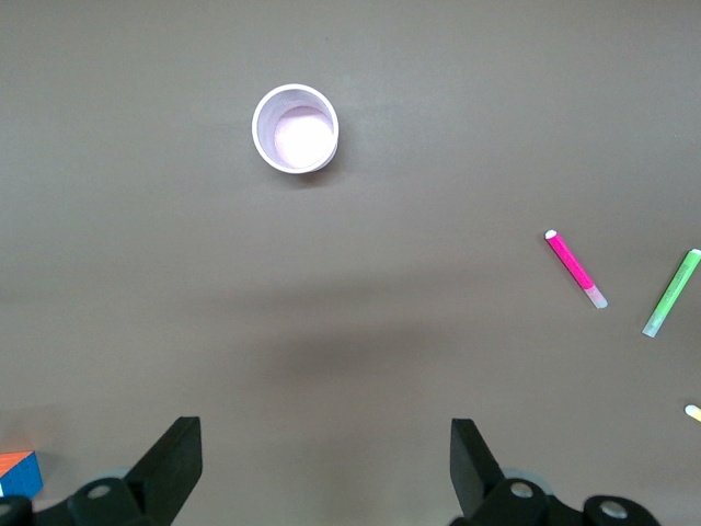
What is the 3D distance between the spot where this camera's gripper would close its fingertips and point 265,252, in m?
0.414

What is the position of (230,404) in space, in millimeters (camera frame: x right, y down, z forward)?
(-173, 193, 595)

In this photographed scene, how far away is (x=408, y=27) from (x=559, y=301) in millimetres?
405

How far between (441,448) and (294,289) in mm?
316

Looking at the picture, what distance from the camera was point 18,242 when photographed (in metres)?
0.547

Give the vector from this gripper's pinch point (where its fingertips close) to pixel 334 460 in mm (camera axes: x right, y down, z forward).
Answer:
(-18, 218, 450)

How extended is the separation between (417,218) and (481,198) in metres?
0.086

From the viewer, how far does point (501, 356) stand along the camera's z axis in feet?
1.935

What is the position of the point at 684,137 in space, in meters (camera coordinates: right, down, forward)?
(0.423, -0.167, 0.540)

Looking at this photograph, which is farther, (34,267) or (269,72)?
(34,267)

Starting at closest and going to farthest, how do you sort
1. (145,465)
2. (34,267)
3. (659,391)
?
(145,465) → (34,267) → (659,391)

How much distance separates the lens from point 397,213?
550mm

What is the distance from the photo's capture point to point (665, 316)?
574 mm

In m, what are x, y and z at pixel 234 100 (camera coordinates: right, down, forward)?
(-0.147, -0.206, 0.520)

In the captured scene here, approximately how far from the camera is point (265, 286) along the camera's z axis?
564mm

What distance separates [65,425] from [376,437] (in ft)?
1.449

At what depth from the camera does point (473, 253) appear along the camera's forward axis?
0.562 m

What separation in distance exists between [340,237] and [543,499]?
1.534 feet

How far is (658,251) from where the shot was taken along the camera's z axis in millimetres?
567

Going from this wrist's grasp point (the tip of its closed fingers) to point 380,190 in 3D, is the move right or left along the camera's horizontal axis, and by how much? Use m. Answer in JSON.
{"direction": "right", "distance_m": 0.044}

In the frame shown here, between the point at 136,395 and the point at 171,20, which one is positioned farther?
the point at 136,395

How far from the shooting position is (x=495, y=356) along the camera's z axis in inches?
23.20

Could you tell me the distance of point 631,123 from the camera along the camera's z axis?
53.5 centimetres

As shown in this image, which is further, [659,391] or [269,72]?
[659,391]

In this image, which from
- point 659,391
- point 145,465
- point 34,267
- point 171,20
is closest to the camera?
point 145,465

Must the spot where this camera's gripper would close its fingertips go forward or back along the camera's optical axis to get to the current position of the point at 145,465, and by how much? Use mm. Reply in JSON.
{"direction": "back", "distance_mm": 47}

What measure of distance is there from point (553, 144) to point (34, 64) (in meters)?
0.646
